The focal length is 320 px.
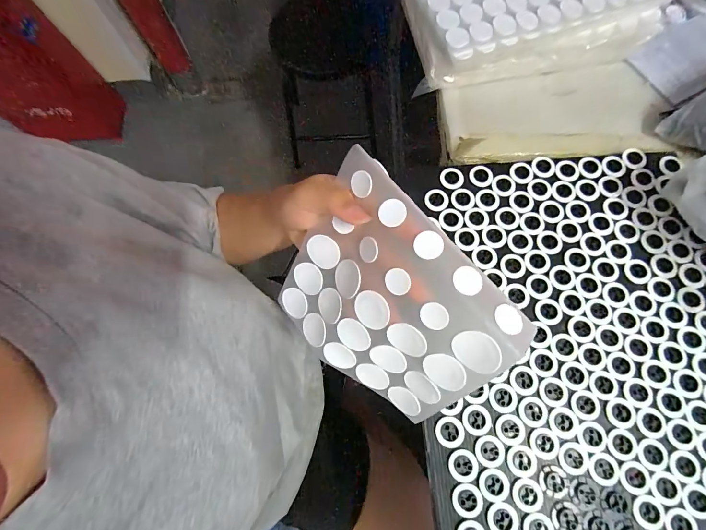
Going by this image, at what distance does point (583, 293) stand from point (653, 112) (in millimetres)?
282

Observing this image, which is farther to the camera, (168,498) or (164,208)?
(164,208)

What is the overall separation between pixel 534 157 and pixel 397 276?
31.6 centimetres

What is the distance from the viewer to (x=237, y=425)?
0.27 meters

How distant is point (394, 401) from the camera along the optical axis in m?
0.26

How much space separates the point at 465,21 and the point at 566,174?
225mm

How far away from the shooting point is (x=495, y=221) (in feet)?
1.26

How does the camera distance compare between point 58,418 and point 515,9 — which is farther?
point 515,9

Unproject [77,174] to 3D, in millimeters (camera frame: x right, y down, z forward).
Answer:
(-185, -61, 216)

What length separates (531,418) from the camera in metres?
0.33

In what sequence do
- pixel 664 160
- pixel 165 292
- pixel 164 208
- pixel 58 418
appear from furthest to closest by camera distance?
1. pixel 664 160
2. pixel 164 208
3. pixel 165 292
4. pixel 58 418

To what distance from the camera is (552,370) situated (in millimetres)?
337

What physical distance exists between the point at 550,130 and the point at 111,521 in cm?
56.5

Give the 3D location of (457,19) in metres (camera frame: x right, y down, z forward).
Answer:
(0.128, -0.301, 0.397)

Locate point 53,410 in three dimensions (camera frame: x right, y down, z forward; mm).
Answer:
(-171, 83, 184)

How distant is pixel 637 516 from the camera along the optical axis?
30.2 centimetres

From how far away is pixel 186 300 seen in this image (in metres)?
0.26

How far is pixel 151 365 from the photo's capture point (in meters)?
0.23

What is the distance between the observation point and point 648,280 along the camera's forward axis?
36.1cm

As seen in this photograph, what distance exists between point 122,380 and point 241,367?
0.09 m

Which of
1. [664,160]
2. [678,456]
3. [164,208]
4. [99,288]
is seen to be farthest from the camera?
[664,160]

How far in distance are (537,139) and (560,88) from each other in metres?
0.10
